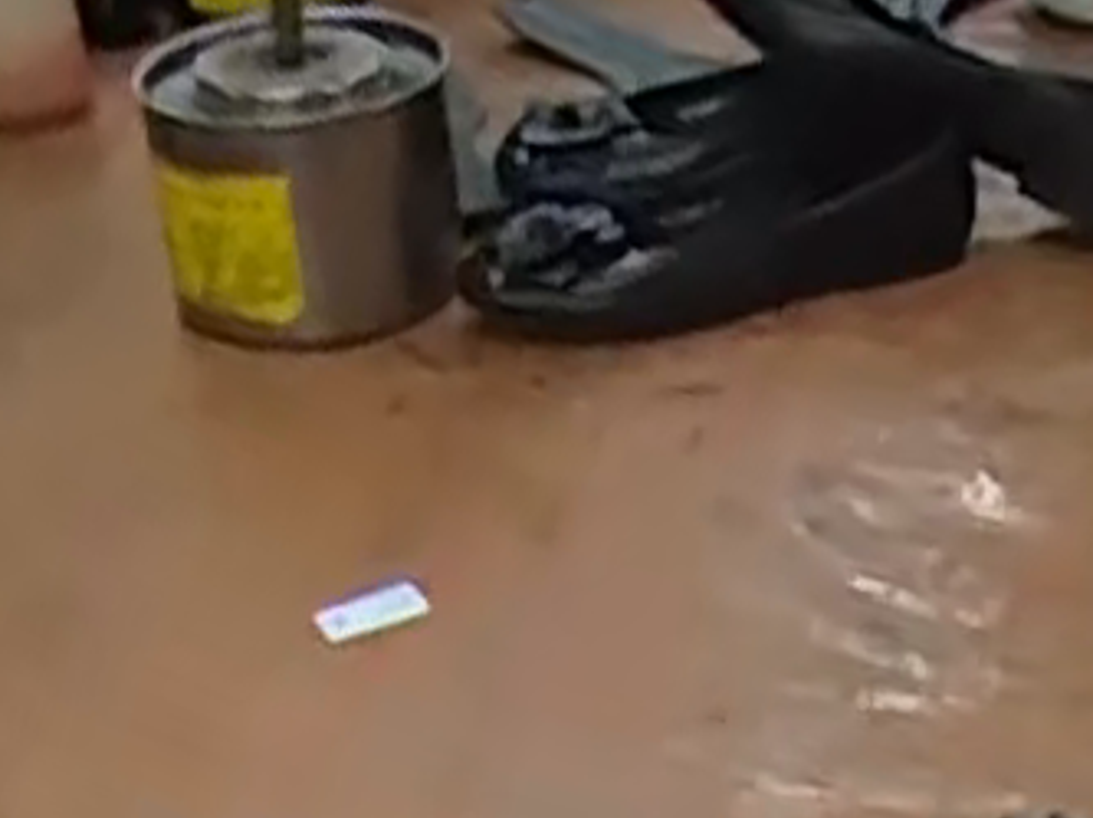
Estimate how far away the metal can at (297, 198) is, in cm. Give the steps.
Edges: (315, 6), (315, 351)
Actual size ≈ 16.0 cm
Apparent size = 351 - 6 = 345 px
Focal length ≈ 2230 px
Distance from the camera = focal length · actual size / apparent size = 2230 · 16.0 / 345 = 103.4 cm
